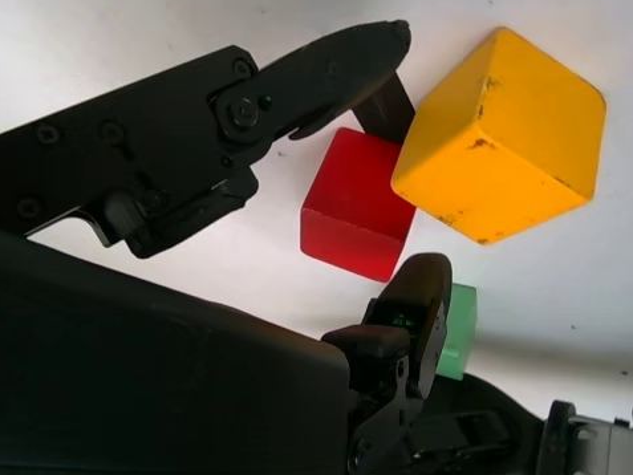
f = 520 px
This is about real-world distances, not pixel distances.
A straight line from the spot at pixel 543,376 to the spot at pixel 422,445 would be 0.159 meters long.
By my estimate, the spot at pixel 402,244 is 0.215 meters from the camera.
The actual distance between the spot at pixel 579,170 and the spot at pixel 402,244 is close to 0.075 meters.
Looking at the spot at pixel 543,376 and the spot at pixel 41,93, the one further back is the spot at pixel 543,376.
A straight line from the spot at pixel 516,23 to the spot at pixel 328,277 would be 0.268 meters long.
